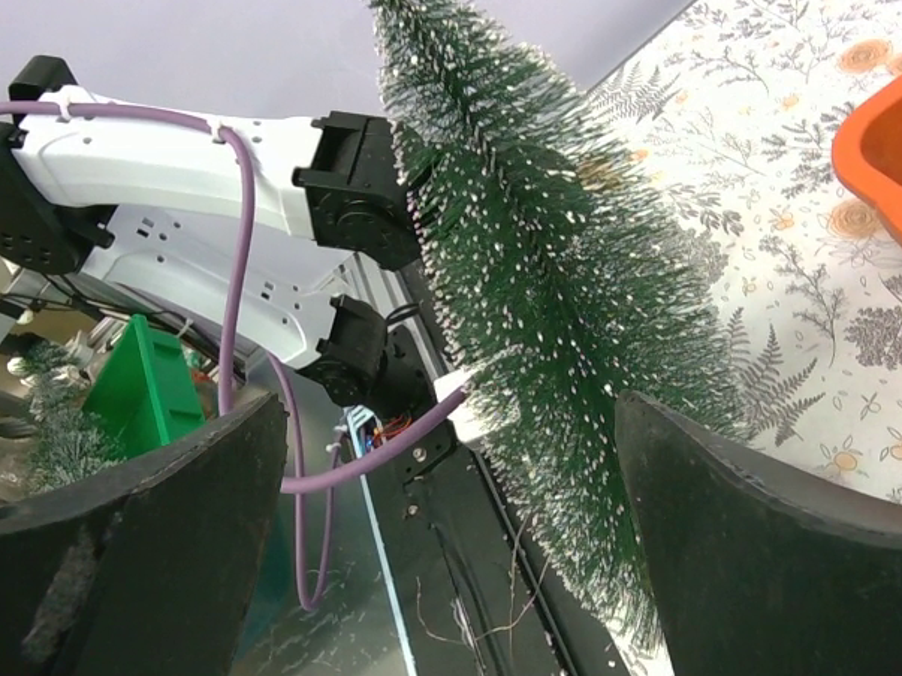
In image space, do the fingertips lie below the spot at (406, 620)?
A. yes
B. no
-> B. no
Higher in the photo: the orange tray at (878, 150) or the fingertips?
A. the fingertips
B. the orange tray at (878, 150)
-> B. the orange tray at (878, 150)
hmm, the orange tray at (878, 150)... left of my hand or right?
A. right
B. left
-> A. right
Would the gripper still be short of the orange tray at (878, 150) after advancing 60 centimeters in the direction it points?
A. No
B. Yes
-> A. No
